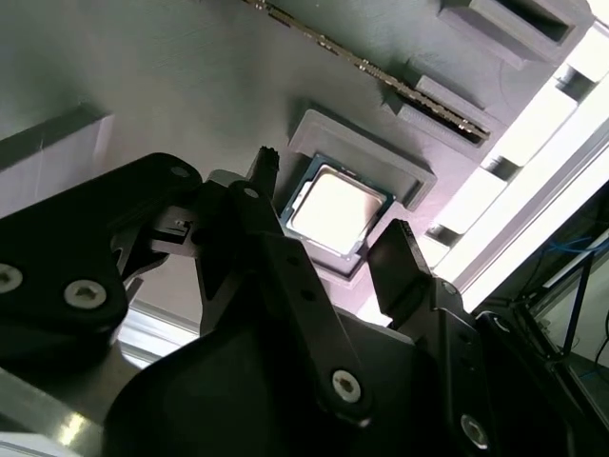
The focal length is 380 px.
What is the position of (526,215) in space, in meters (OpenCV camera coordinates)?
(0.104, -0.005, 0.174)

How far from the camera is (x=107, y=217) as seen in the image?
8.0 centimetres

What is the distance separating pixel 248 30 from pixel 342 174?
61 mm

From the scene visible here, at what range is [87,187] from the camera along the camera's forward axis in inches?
3.33

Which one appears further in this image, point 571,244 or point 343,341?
point 571,244

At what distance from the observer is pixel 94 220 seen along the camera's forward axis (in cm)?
7.7

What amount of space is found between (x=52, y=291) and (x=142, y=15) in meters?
0.112

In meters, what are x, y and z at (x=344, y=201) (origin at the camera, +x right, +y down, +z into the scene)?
(0.016, -0.010, 0.151)

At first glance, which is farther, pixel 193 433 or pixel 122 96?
pixel 122 96

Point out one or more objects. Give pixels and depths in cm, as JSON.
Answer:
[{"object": "raised lip", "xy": [367, 151], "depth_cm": 14.3}, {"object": "cpu", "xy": [338, 209], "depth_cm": 15.2}]

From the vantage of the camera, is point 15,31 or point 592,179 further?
point 592,179

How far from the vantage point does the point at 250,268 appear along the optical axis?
90 mm

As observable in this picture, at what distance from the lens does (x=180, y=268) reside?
0.189m

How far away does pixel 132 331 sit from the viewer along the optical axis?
0.735 ft

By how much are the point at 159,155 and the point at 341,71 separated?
74mm

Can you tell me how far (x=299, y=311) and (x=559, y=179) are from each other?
15.0 centimetres

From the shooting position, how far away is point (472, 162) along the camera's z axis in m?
0.154

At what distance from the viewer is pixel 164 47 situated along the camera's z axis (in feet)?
0.447
